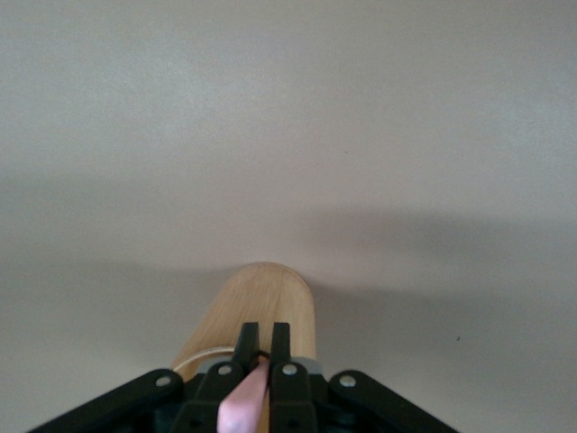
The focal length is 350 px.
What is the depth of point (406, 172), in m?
0.270
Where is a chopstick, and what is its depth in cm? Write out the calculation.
Pixel: (244, 407)
Edge pixels: (230, 393), (263, 401)
Span in pixels = √((263 - 230)² + (401 - 393)²) = 34 px
Physical span ≈ 1.0 cm
Depth = focal length · physical span / span in pixels = 350 · 1.0 / 34 = 10.3 cm
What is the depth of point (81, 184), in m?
0.286
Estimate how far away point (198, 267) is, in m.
0.296
